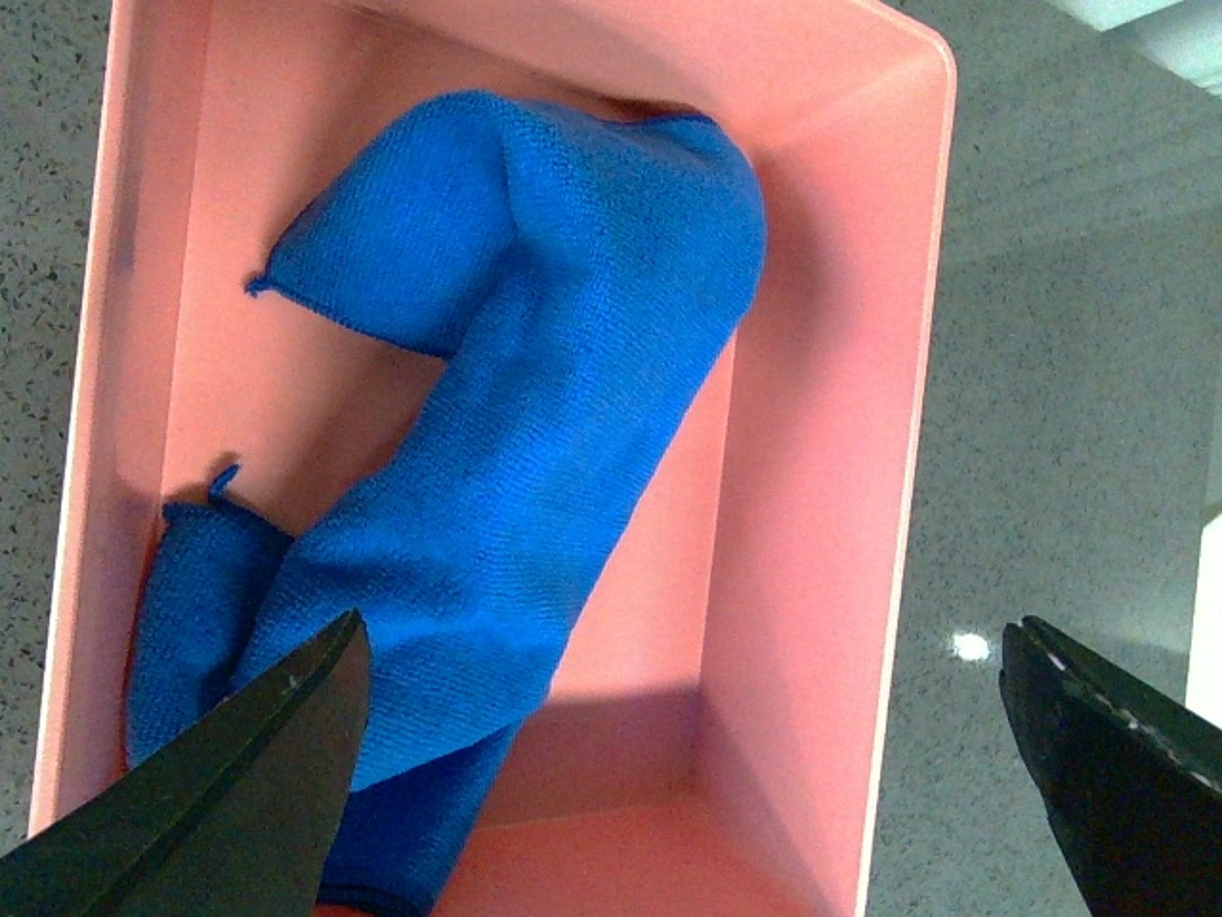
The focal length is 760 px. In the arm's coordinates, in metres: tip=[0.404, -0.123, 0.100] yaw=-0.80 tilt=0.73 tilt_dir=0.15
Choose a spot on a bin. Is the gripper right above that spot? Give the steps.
Bin: at (829, 440)
Spot straight below the gripper: (409, 557)
Gap right in the picture ≈ 0.160 m
Gap up in the picture ≈ 0.044 m
Picture right, in the arm's axes = (cos(yaw), sin(yaw)) = (cos(-0.80), sin(-0.80)) = (0.697, -0.717)
Picture up, in the arm's axes = (-sin(yaw), cos(yaw)) = (0.717, 0.697)
Move = gap right × picture right + gap up × picture up = 0.160 × (0.697, -0.717) + 0.044 × (0.717, 0.697) = (0.143, -0.084) m
Target = tip + move = (0.404, -0.123) + (0.143, -0.084) = (0.547, -0.207) m
Distance to move = √(0.143² + (-0.084)²) = 0.166 m
Lined up (within 0.02 m)? 0.166 ≥ 0.02, so no
